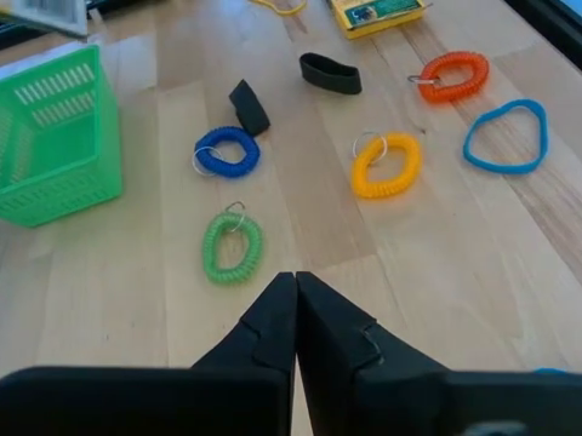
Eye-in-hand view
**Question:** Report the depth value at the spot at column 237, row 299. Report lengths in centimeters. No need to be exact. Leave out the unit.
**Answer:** 25

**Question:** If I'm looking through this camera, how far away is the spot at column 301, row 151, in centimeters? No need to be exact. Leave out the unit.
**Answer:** 31

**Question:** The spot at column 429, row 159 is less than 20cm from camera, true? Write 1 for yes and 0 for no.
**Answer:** 0

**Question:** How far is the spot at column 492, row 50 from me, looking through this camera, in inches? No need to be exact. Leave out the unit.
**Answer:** 13

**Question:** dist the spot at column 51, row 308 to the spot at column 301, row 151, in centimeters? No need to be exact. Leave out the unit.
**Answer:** 22

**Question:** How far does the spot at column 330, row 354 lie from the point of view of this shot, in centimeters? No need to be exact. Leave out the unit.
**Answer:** 7

